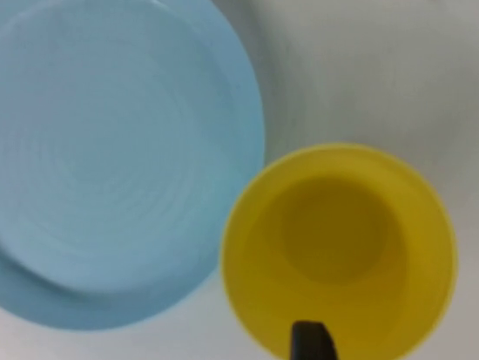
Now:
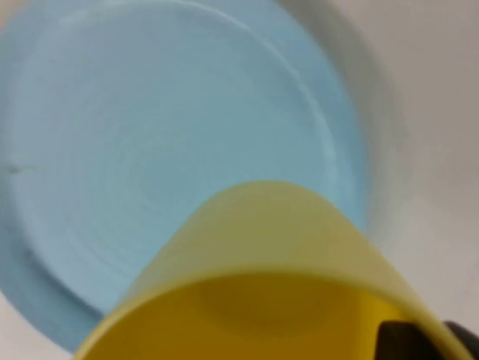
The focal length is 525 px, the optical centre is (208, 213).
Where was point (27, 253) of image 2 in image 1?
out of view
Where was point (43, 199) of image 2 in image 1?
out of view
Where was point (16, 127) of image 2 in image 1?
out of view
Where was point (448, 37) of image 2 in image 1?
out of view
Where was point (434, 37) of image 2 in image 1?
out of view
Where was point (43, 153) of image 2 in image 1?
out of view
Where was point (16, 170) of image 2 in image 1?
out of view
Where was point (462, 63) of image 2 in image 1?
out of view
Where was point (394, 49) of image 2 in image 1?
out of view
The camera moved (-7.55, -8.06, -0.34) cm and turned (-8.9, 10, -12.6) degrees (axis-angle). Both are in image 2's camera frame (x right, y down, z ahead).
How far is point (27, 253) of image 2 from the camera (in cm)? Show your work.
Same point in image 1: out of view, so can't triangulate
Depth by eye ≈ 28.5 cm
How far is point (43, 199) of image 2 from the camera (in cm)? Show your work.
Same point in image 1: out of view, so can't triangulate
Depth by eye ≈ 28.1 cm
